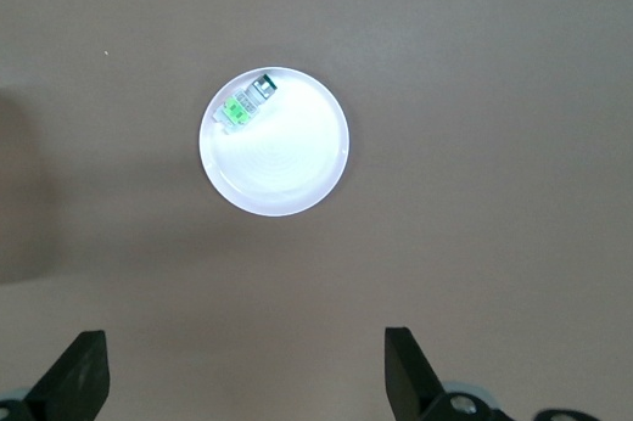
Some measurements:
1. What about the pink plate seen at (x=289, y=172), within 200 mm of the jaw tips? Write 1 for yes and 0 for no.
0
